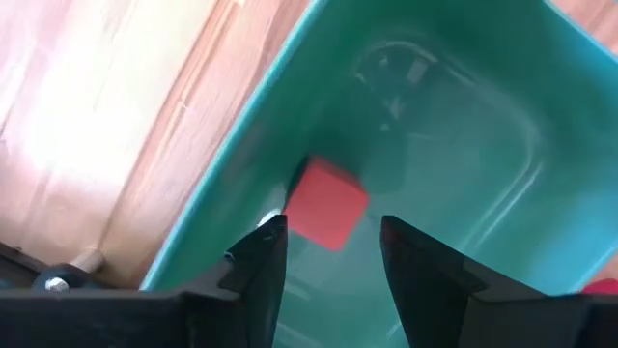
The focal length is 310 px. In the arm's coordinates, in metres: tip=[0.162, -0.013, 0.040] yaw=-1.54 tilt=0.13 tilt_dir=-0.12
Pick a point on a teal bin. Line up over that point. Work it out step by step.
Teal bin: at (447, 95)
Spot straight below the gripper: (334, 209)
Offset right in the image ≈ 0.058 m
Offset up in the image ≈ 0.048 m
Image right, in the arm's axes = (cos(yaw), sin(yaw)) = (cos(-1.54), sin(-1.54)) = (0.031, -1.000)
Image up, in the arm's axes = (-sin(yaw), cos(yaw)) = (1.000, 0.031)
Move = offset right * image right + offset up * image up = 0.058 * (0.031, -1.000) + 0.048 * (1.000, 0.031) = (0.050, -0.057) m
New position = tip + move = (0.162, -0.013) + (0.050, -0.057) = (0.212, -0.070) m
Length of the move = sqrt(0.050^2 + (-0.057)^2) = 0.076 m
Lined up before moving (within 0.02 m)? 0.076 >= 0.02, so no
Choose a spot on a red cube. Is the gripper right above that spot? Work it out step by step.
Red cube: at (329, 199)
Spot straight below the gripper: (334, 209)
Offset right in the image ≈ -0.002 m
Offset up in the image ≈ 0.005 m
Image right, in the arm's axes = (cos(yaw), sin(yaw)) = (cos(-1.54), sin(-1.54)) = (0.031, -1.000)
Image up, in the arm's axes = (-sin(yaw), cos(yaw)) = (1.000, 0.031)
Move = offset right * image right + offset up * image up = -0.002 * (0.031, -1.000) + 0.005 * (1.000, 0.031) = (0.005, 0.002) m
New position = tip + move = (0.162, -0.013) + (0.005, 0.002) = (0.167, -0.011) m
Length of the move = sqrt(0.005^2 + 0.002^2) = 0.005 m
Lined up (within 0.02 m)? 0.005 < 0.02, so yes
